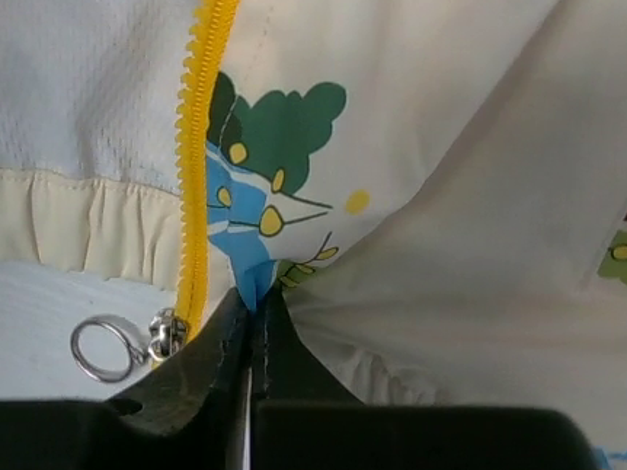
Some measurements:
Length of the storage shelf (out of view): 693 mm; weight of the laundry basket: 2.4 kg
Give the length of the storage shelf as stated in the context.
693 mm
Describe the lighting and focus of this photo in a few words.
Dim, uneven light; slightly soft focus
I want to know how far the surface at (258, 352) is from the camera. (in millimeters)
Maybe 102 millimeters.
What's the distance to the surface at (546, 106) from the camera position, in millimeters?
The camera is 127 millimeters from the surface at (546, 106).
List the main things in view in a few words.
Cream printed fabric, yellow zipper, metal ring, dark gripper
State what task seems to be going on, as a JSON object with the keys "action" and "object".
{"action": "gripping or handling", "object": "cream fabric item with a zipper"}
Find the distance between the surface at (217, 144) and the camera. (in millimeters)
Its depth is about 122 millimeters.
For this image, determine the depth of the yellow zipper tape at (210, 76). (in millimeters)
About 119 millimeters from the camera.
